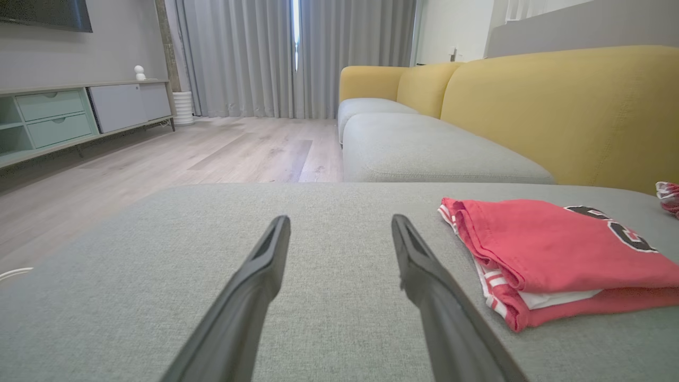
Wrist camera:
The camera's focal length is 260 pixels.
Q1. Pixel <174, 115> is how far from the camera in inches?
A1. 105.0

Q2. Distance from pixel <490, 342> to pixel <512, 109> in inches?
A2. 45.1

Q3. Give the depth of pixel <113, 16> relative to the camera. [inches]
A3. 85.2

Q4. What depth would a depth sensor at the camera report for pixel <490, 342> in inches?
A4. 2.1

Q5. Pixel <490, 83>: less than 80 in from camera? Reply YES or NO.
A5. YES

